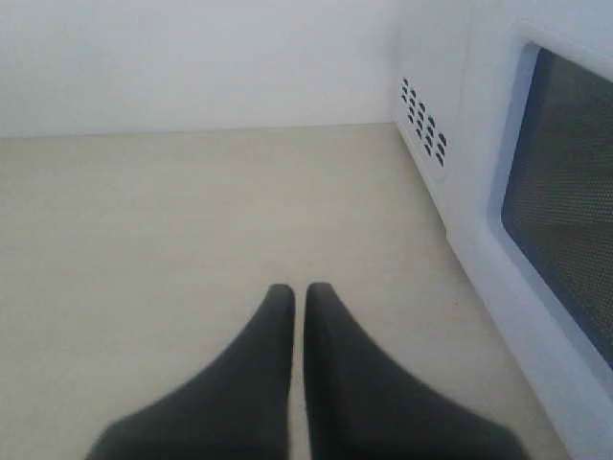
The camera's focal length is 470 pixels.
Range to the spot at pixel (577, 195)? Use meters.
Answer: 0.246 meters
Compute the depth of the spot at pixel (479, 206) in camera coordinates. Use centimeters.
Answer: 34.7 centimeters
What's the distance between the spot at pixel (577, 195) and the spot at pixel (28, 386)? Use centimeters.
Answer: 35.8 centimeters
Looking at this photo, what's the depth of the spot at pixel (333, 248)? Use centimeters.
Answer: 42.6 centimeters
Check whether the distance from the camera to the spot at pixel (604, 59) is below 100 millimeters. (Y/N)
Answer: N
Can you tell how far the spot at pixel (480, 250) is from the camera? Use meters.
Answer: 0.351 meters
